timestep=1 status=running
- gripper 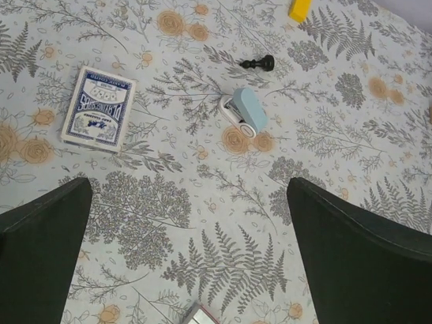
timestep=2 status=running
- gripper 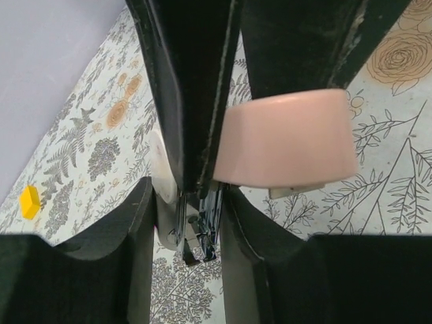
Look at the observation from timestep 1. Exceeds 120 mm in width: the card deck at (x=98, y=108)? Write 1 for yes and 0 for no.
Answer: 0
